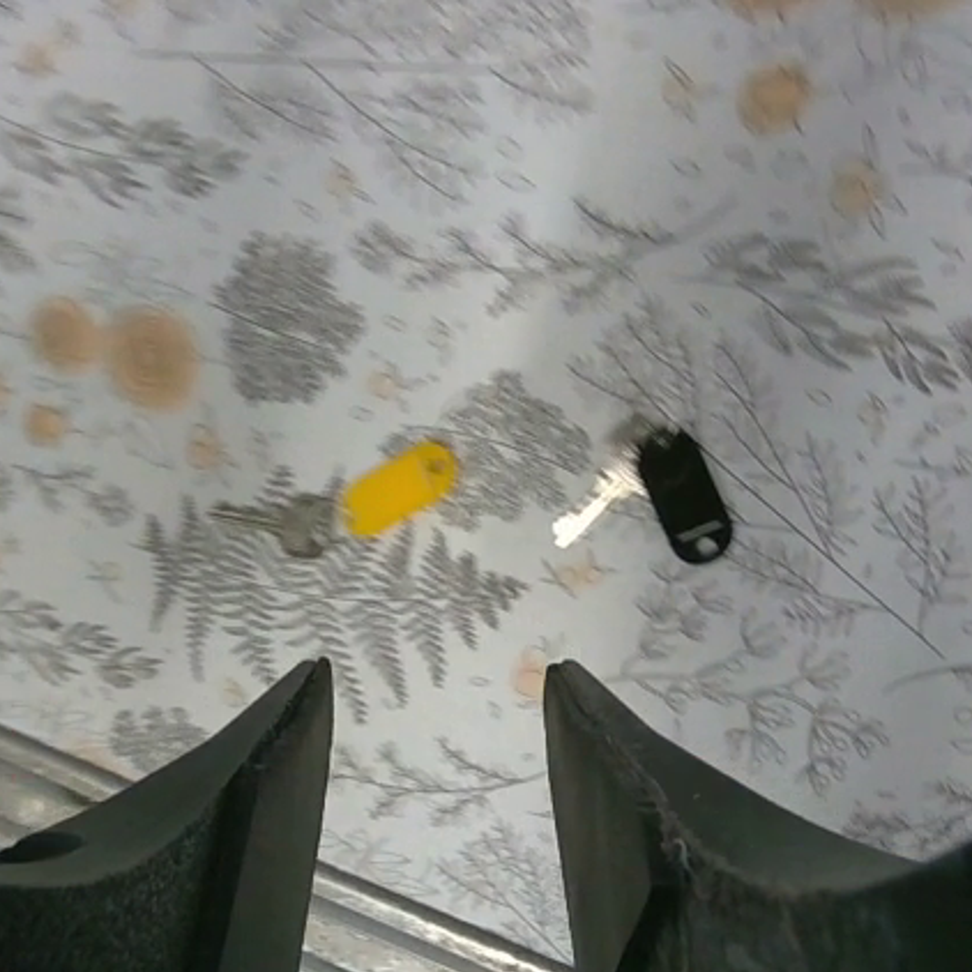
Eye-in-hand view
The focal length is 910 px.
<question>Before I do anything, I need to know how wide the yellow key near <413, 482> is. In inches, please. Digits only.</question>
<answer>1</answer>
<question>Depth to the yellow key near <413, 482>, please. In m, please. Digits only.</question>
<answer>0.33</answer>
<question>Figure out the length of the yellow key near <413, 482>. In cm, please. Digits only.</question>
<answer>5</answer>
